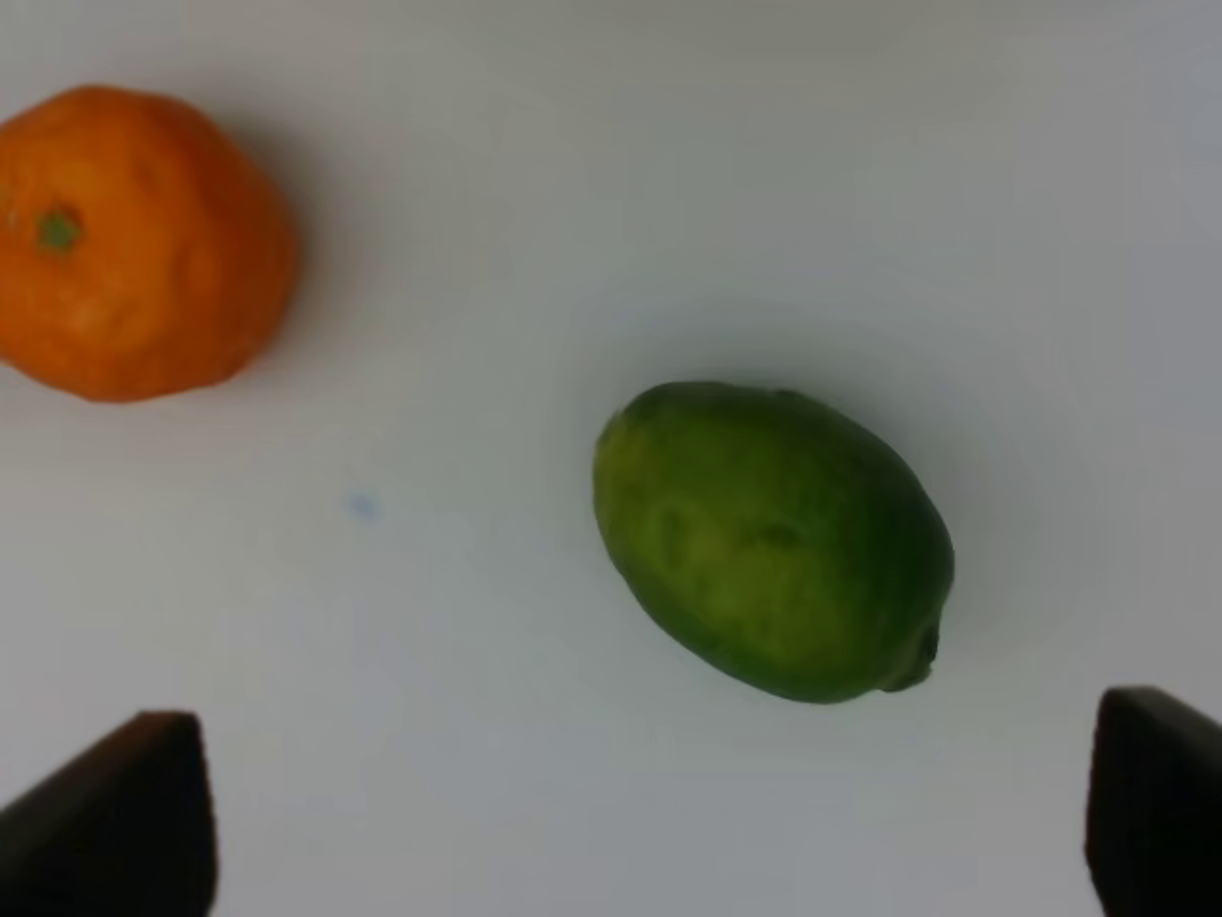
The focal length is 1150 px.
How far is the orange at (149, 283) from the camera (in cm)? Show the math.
Real span ≈ 6.5 cm
Edge pixels: (149, 94), (149, 396)
Apparent span = 396 - 94 = 302 px
Distance = focal length × real span / apparent span = 1150 × 6.5 / 302 = 24.8 cm
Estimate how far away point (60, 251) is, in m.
0.241
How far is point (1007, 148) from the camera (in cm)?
29.1
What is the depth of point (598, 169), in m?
0.293
